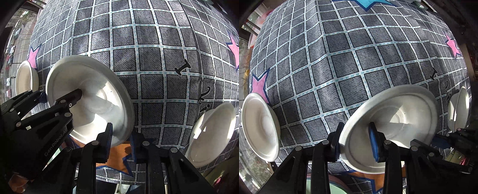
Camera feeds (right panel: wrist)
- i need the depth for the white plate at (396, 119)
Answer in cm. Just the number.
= 12.1
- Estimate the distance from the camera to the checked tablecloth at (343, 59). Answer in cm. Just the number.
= 13.1
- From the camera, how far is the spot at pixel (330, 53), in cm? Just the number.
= 12.9
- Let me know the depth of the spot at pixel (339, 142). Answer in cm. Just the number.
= 8.3
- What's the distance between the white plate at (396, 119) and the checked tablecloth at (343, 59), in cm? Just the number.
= 11.8
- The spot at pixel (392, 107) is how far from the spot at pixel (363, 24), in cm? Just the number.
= 16.1
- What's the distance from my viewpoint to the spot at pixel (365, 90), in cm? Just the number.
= 13.5
